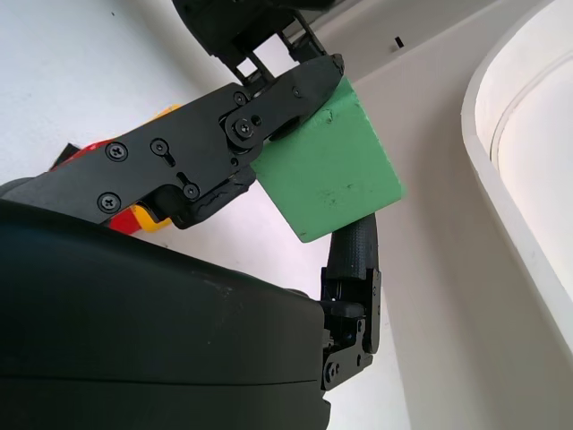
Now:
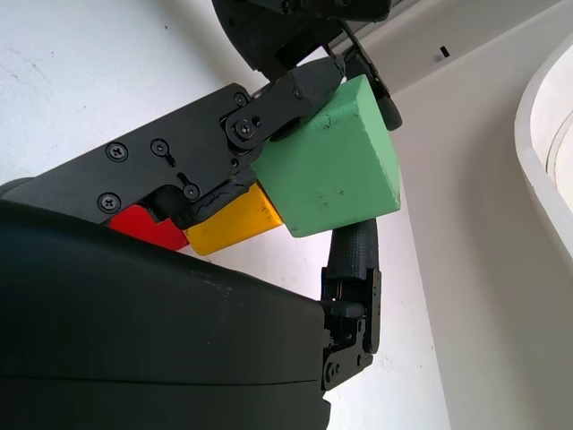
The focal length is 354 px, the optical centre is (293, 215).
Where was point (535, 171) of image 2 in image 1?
[480, 158]
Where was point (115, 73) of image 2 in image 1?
[61, 60]
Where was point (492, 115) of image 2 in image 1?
[442, 104]
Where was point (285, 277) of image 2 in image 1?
[242, 261]
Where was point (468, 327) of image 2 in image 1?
[421, 304]
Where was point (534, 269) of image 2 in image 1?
[479, 248]
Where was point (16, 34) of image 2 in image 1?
out of view
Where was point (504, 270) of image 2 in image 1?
[453, 250]
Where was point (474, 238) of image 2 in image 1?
[426, 222]
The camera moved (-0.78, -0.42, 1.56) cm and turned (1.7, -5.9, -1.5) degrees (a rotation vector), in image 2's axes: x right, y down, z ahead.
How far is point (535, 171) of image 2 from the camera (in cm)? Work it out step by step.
Match in image 1: (480, 158)
Lens distortion: small
Without the rotation = (480, 158) rotated by (-1.7, 5.9, 1.5) degrees = (530, 171)
Disparity in x = 530 - 535 = -5 px, too small to triangulate
Depth by eye ≈ 78.3 cm
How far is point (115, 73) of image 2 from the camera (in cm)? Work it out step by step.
Match in image 1: (61, 60)
Lens distortion: small
Without the rotation = (61, 60) rotated by (-1.7, 5.9, 1.5) degrees = (116, 76)
Disparity in y = 76 - 73 = 3 px, too small to triangulate
Depth by eye ≈ 24.2 cm
